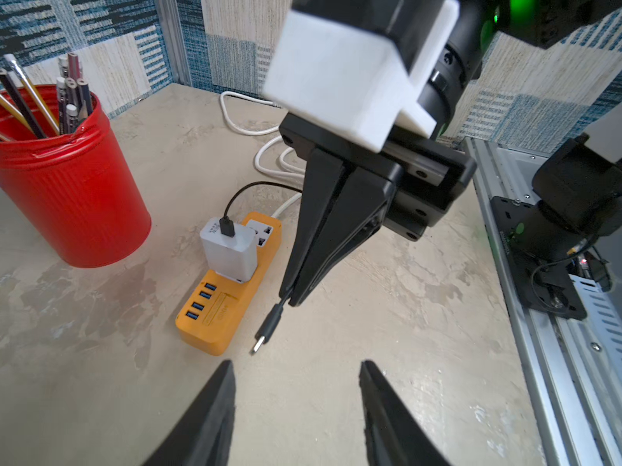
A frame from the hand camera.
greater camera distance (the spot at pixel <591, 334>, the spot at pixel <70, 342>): the spot at pixel <591, 334>
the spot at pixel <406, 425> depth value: 6.7 cm
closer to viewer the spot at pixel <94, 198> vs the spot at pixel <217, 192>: the spot at pixel <94, 198>
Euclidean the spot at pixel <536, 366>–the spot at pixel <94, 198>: 48.3 cm
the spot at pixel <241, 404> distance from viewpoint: 23.2 cm
